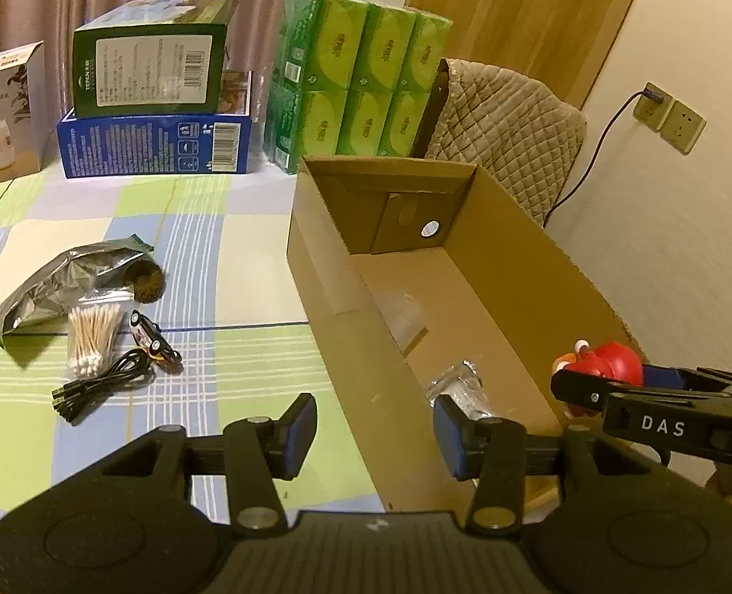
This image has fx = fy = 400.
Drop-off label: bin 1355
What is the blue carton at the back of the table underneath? A green box
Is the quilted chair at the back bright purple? No, it is beige or tan
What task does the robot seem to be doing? Putting small items into a cardboard box
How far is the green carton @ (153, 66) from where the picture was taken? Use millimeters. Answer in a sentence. Looking through the camera, the green carton @ (153, 66) is about 375mm away.
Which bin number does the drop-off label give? Bin 1355
